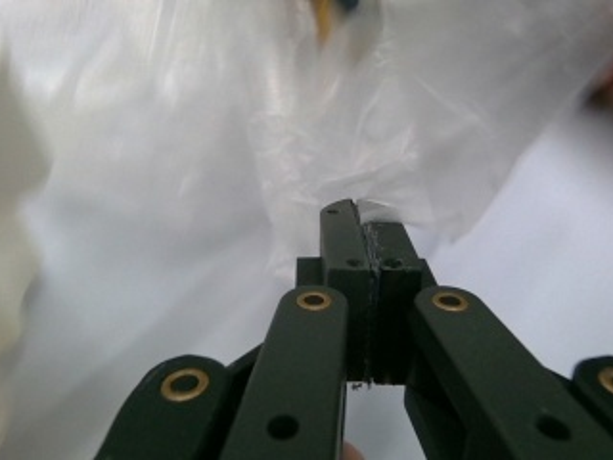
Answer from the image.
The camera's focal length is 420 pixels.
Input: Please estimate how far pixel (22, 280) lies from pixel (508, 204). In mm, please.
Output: about 171 mm
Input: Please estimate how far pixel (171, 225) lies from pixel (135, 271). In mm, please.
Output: about 20 mm
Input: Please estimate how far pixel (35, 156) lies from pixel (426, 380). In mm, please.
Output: about 79 mm
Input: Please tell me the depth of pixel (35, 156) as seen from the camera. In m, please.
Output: about 0.073 m
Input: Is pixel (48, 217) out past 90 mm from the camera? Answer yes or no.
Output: yes
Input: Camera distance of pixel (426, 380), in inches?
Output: about 2.9 in
